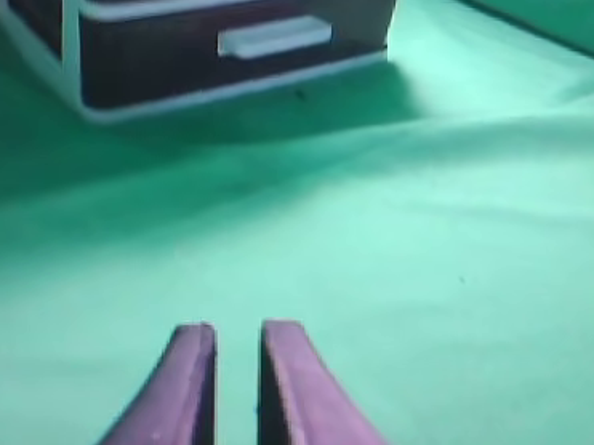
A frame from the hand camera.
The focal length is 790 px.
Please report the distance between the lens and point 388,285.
About 529 mm.
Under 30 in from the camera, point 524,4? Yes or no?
No.
